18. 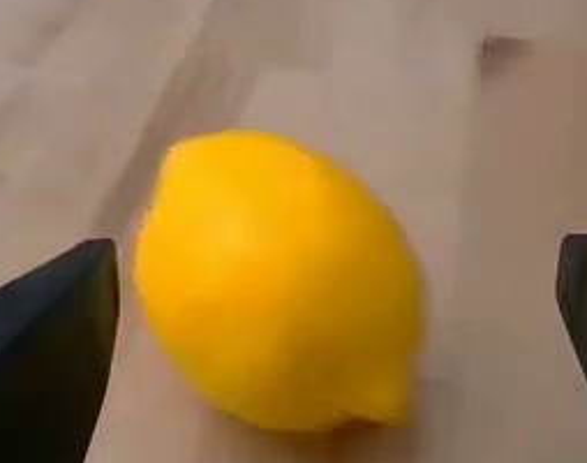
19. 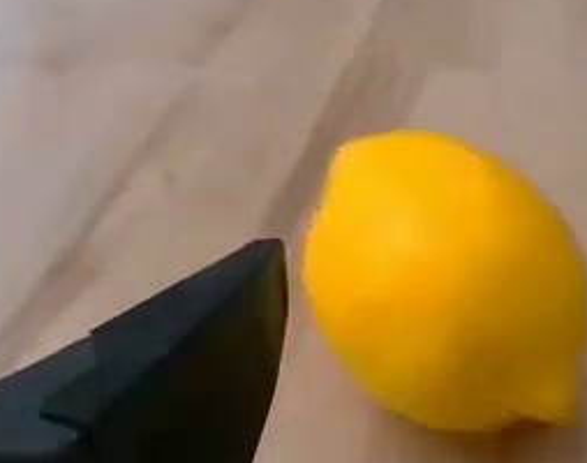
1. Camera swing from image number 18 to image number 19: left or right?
left
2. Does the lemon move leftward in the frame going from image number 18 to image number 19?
no
